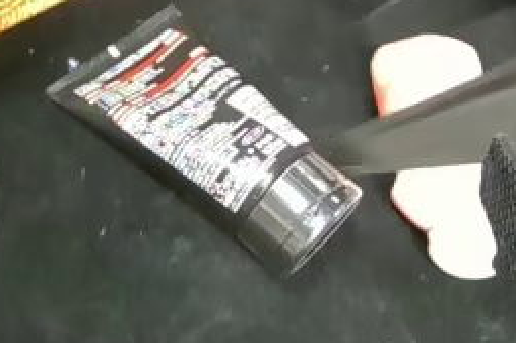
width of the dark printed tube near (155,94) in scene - 5.1 centimetres
